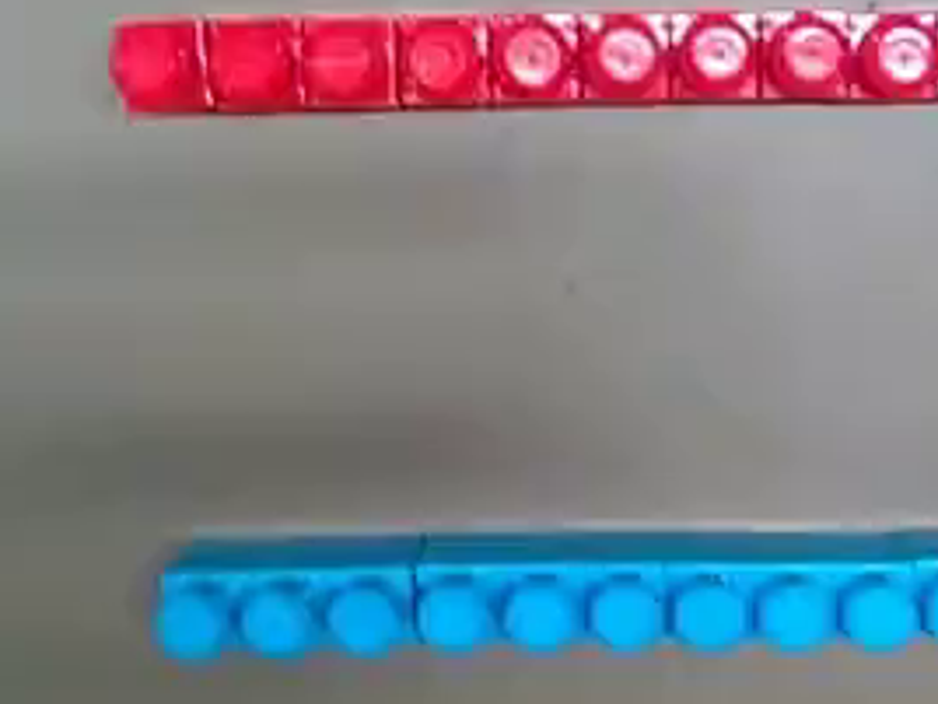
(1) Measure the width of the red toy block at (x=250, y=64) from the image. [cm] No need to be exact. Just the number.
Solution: 3
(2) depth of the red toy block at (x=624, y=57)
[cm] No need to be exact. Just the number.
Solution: 46
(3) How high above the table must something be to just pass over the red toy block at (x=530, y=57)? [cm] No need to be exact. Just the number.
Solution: 5
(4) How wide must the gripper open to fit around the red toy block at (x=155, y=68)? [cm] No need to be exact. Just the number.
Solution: 3
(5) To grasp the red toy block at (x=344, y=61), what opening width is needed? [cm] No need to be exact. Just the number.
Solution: 3
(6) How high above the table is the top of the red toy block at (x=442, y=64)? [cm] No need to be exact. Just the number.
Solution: 5
